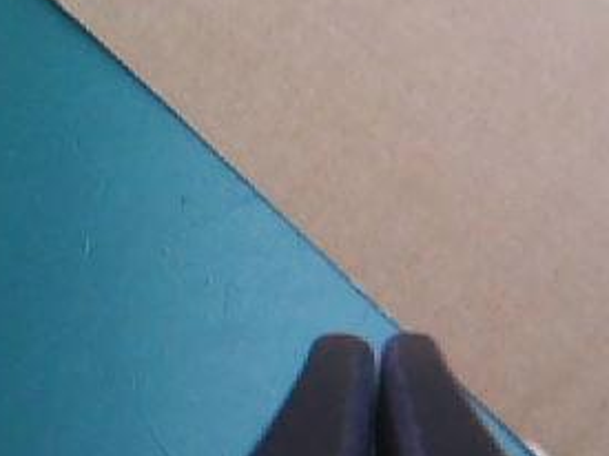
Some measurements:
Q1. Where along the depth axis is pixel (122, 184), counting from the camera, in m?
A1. 0.299 m, roughly.

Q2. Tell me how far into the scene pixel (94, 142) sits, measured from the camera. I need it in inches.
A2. Estimated at 11.9 in.

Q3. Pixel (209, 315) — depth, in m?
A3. I'd say 0.286 m.

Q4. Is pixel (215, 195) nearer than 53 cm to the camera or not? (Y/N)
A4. Y.

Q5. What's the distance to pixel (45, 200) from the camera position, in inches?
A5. The camera is 11.8 in from pixel (45, 200).

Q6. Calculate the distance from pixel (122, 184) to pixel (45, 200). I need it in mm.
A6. Looks like 21 mm.

